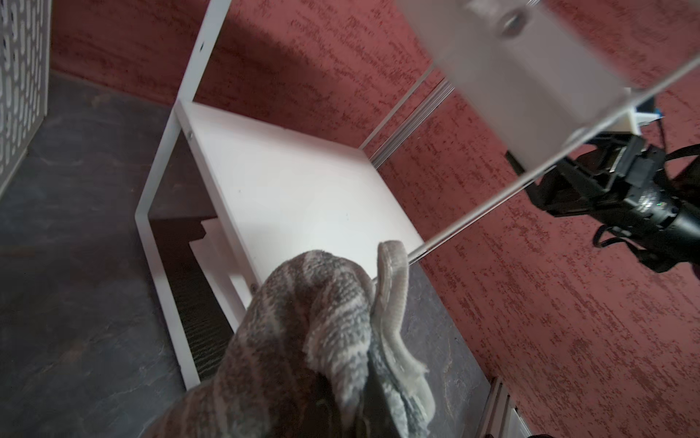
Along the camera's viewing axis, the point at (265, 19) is 16.5 in out.
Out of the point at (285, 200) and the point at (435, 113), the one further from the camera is the point at (435, 113).
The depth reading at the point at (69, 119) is 12.1 in.
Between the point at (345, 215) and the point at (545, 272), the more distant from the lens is the point at (545, 272).
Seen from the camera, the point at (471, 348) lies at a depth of 28.7 in.
